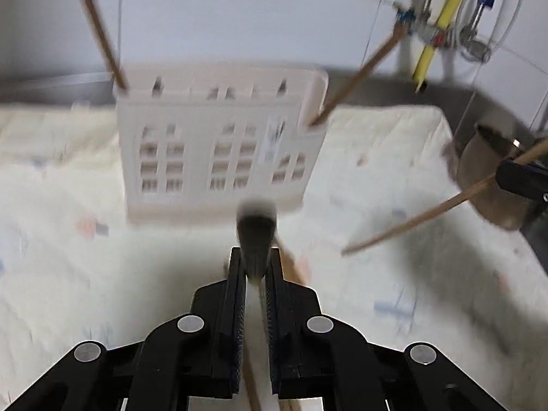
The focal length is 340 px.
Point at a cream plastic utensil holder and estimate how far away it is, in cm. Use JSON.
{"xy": [217, 154], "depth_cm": 28.0}
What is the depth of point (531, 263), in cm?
35.5
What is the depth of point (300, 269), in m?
0.308
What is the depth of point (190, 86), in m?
0.296
